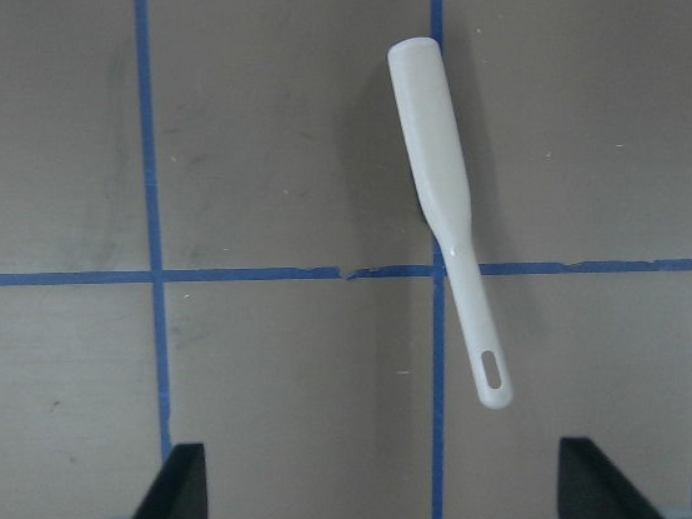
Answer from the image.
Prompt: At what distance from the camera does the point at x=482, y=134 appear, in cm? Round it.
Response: 48 centimeters.

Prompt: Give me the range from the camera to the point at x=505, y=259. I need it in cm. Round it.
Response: 49 centimeters.

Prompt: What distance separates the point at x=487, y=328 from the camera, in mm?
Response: 424 millimeters.

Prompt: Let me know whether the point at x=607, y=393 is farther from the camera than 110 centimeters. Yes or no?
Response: No.

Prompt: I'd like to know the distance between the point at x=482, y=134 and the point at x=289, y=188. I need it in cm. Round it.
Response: 17 centimeters.

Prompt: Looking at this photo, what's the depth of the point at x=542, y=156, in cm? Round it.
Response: 48 centimeters.

